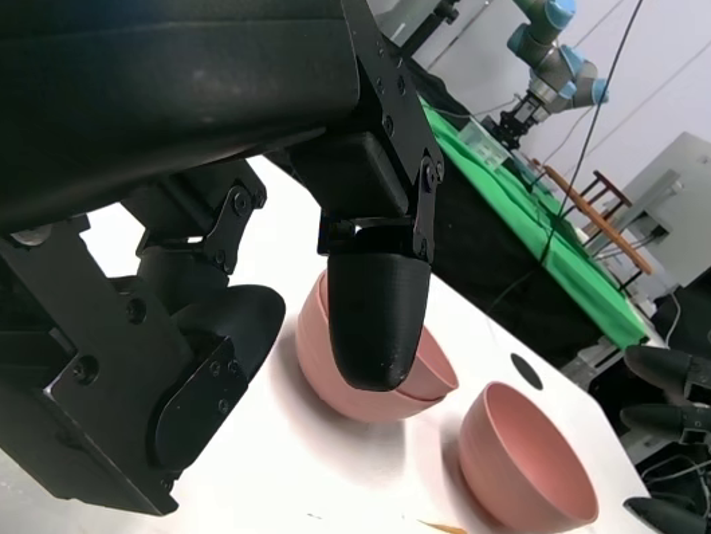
- the green table at (x=522, y=211) depth (inches): 43.4
- pixel (x=660, y=85) distance from lens (inches): 81.3
- pixel (x=542, y=239) behind pixel (x=502, y=338) (depth) (inches): 13.1
- deeper of pixel (x=637, y=234) and pixel (x=413, y=395): pixel (x=637, y=234)
- distance from camera to pixel (x=87, y=368) (inches): 3.3
